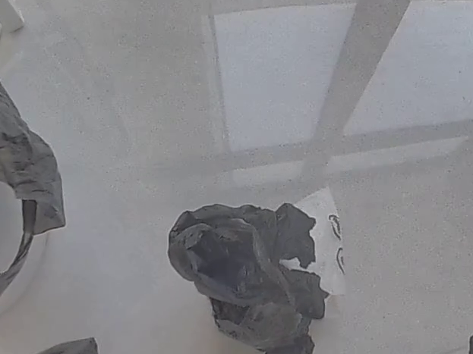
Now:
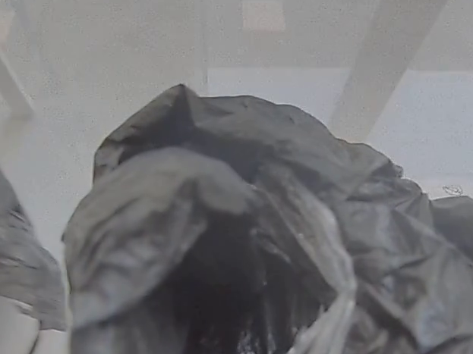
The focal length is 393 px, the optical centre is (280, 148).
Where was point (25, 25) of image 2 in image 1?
out of view
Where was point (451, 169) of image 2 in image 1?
out of view
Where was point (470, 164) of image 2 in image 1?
out of view
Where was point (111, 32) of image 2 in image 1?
out of view
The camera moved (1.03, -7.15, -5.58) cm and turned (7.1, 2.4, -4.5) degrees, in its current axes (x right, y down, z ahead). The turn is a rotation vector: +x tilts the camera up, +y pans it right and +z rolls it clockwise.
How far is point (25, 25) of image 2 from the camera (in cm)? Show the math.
In image 1: out of view, so can't triangulate
Estimated depth ≈ 55.2 cm
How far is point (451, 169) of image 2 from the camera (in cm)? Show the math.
In image 1: out of view, so can't triangulate
Estimated depth ≈ 51.5 cm
